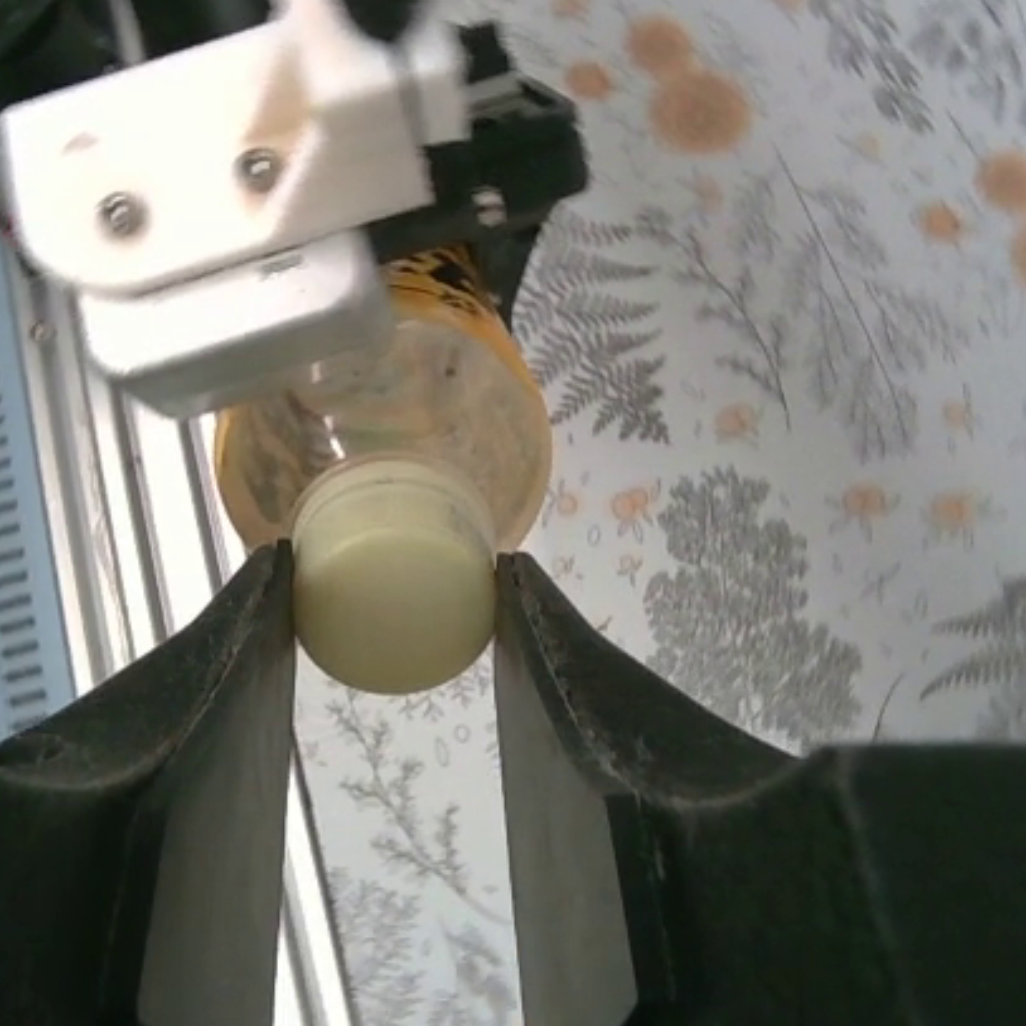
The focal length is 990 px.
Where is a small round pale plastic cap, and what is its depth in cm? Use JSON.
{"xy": [391, 576], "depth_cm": 12.8}
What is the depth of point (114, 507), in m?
0.459
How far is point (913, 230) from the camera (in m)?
0.445
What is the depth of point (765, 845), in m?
0.032
